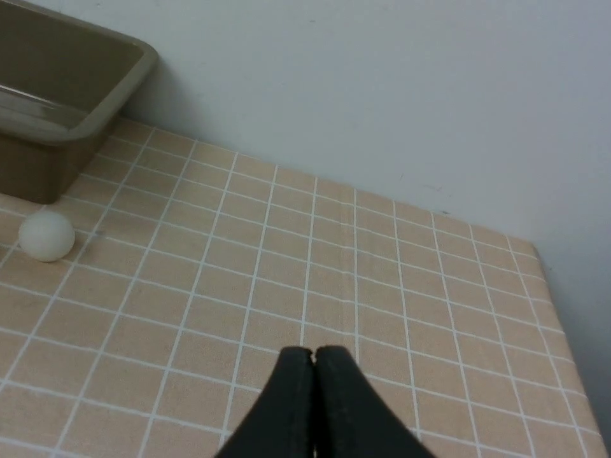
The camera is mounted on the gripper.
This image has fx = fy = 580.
Q1. Order the surface at (503, 94) and the surface at (392, 441) by distance to the camera: which is closest? Answer in a sentence.
A1. The closer one is the surface at (392, 441).

Q2. What distance is the surface at (72, 47) from the camera at? Report lengths in millimeters. Tell me briefly.
A2. Roughly 593 millimeters.

Q3. Need the closer of the surface at (209, 211) and the surface at (505, 420) to the camera. Tell me briefly.
A3. Going with the surface at (505, 420).

Q4. farther from camera: the surface at (393, 208) than the surface at (80, 277)?
A4. yes

Q5. dist the surface at (393, 208) to the surface at (505, 420)? Report lengths in millimeters. Tell me briefly.
A5. 277 millimeters or so.

Q6. Please compute the straight-line distance between the surface at (392, 441) and the surface at (80, 277). Report lengths in millimeters. Tell me briefly.
A6. Roughly 416 millimeters in a straight line.

